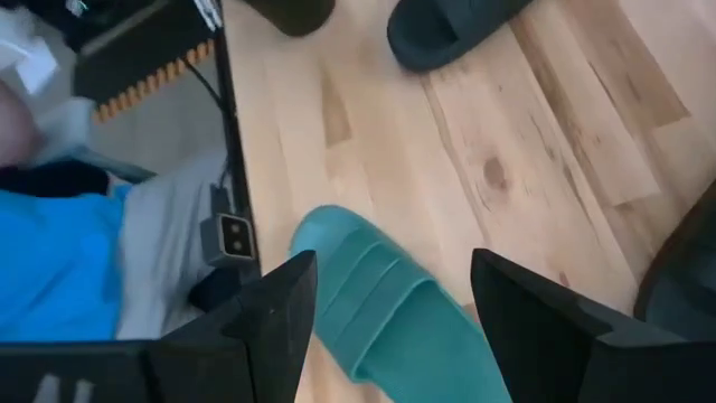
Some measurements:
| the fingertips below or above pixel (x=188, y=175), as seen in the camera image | below |
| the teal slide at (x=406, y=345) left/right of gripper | right |
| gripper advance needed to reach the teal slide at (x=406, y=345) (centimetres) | 14.0 |
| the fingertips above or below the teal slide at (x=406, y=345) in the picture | above |
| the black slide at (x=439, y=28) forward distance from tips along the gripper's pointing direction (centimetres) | 29.6 |
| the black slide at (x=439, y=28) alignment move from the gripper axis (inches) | 2.4 right, 3.6 up |
